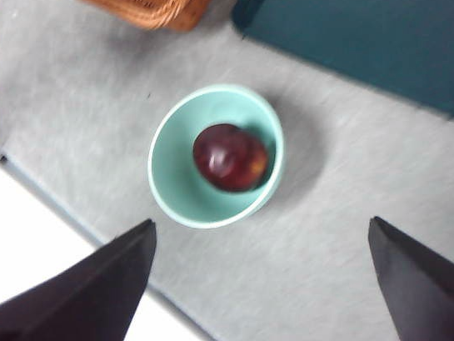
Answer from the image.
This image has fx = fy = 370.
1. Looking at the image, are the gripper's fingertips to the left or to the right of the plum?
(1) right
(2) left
1
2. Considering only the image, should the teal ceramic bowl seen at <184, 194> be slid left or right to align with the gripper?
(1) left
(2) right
2
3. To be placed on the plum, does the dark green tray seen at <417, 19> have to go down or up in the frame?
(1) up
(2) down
2
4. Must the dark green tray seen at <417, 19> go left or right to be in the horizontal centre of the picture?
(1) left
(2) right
1
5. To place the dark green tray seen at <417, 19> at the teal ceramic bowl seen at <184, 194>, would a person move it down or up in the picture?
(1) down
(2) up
1
